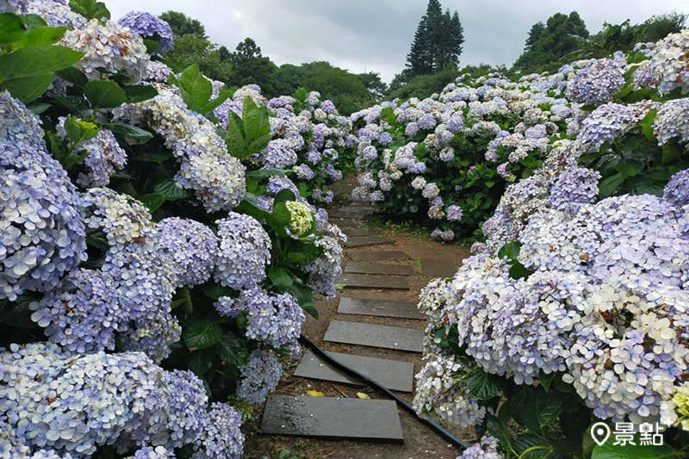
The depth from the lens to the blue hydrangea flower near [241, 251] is 1.67 meters.
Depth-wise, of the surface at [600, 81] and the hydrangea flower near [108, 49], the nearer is the hydrangea flower near [108, 49].
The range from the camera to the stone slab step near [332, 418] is 2.33 meters.
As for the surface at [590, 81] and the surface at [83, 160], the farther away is the surface at [590, 81].
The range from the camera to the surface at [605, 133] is 1.97 meters.
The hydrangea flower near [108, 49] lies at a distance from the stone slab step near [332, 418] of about 1.48 meters.
